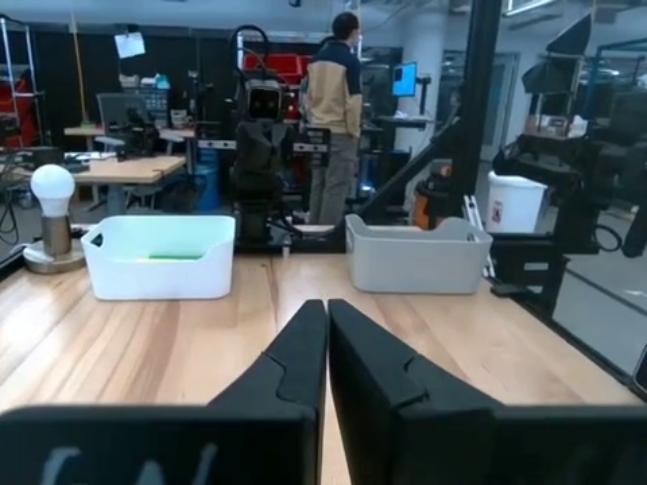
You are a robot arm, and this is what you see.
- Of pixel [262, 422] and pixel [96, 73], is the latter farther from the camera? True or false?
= True
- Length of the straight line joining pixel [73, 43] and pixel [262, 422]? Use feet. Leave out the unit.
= 16.4
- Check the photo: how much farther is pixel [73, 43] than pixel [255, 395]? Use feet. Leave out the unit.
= 12.9
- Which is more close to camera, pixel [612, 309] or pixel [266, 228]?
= pixel [266, 228]
